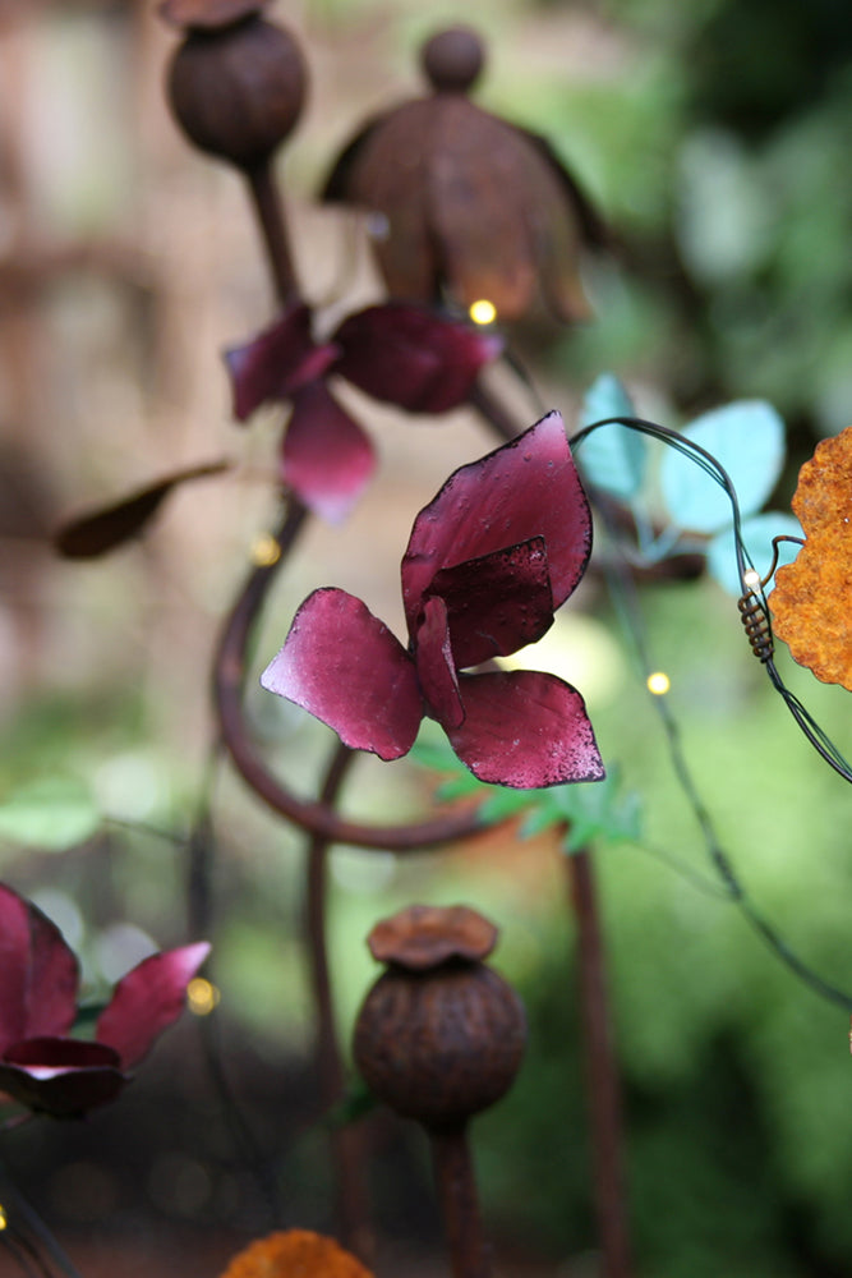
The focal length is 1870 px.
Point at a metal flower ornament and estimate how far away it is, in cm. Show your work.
Pixel: (463, 625)
Opposite edges: (383, 758), (570, 451)
Size in pixels = √((570 − 383)² + (758 − 451)²) = 359 px
True size ≈ 7.1 cm
Distance from the camera = focal length × true size ÷ size in pixels = 1870 × 7.1 ÷ 359 = 37.0 cm
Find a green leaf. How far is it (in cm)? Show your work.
Pixel: (542, 805)
Opposite edges: (414, 757), (639, 826)
Size in pixels = √((639 − 414)² + (826 − 757)²) = 235 px
True size ≈ 5.9 cm
Distance from the camera = focal length × true size ÷ size in pixels = 1870 × 5.9 ÷ 235 = 46.9 cm
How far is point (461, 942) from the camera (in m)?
0.414
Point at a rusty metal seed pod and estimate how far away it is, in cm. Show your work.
Pixel: (438, 1019)
Opposite edges: (433, 909), (443, 1126)
Size in pixels = √((443 − 433)² + (1126 − 909)²) = 217 px
True size ≈ 4.7 cm
Distance from the camera = focal length × true size ÷ size in pixels = 1870 × 4.7 ÷ 217 = 40.5 cm
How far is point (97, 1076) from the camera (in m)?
0.391
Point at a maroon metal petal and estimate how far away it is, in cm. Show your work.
Pixel: (505, 515)
Opposite edges: (403, 571), (576, 472)
Size in pixels = √((576 − 403)² + (571 − 472)²) = 199 px
True size ≈ 4.0 cm
Distance from the camera = focal length × true size ÷ size in pixels = 1870 × 4.0 ÷ 199 = 37.6 cm
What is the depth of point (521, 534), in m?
0.373
